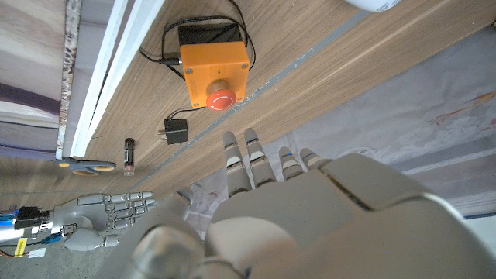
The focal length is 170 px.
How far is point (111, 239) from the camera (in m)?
0.391
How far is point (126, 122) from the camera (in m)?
0.337
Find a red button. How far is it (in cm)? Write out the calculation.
Location: (221, 100)
Endpoints: (207, 102), (235, 97)
Apparent span = sqrt((235 - 207)**2 + (102 - 97)**2) = 28 px
Real span ~ 3.5 cm
Distance = focal length * real span / apparent span = 170 * 3.5 / 28 = 21.2 cm
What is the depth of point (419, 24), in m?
0.304
